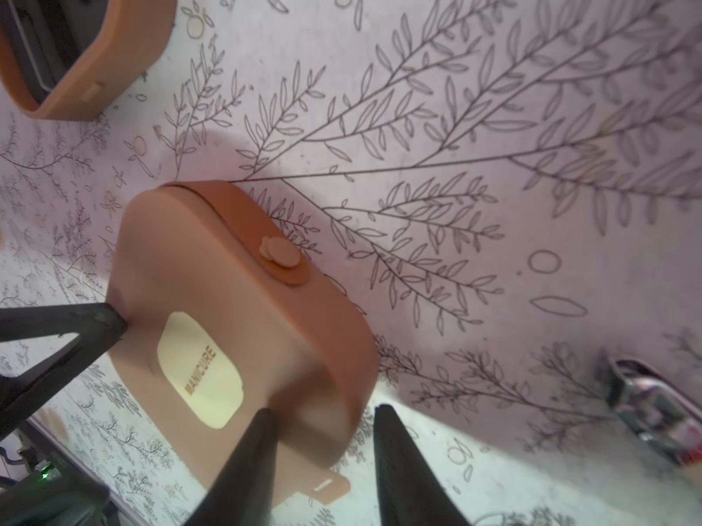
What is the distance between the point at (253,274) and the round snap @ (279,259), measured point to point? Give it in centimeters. ~0.9 centimetres
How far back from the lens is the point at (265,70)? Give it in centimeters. ~9.2 centimetres
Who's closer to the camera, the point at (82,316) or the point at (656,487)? The point at (656,487)
